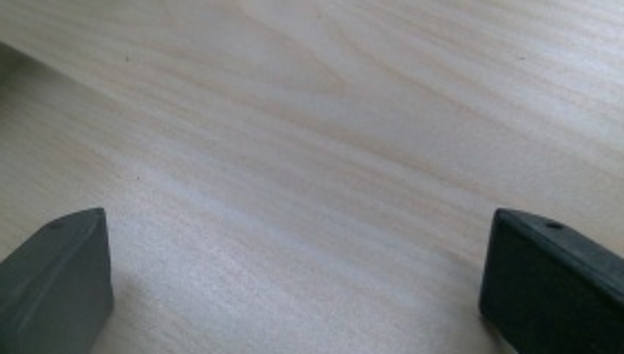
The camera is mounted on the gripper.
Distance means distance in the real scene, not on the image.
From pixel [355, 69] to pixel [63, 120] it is 8 centimetres.
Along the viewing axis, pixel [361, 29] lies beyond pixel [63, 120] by 3 centimetres.
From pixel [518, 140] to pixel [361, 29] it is 5 centimetres.
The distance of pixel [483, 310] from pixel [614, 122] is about 7 centimetres.
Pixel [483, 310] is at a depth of 11 centimetres.
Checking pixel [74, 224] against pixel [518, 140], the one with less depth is pixel [74, 224].
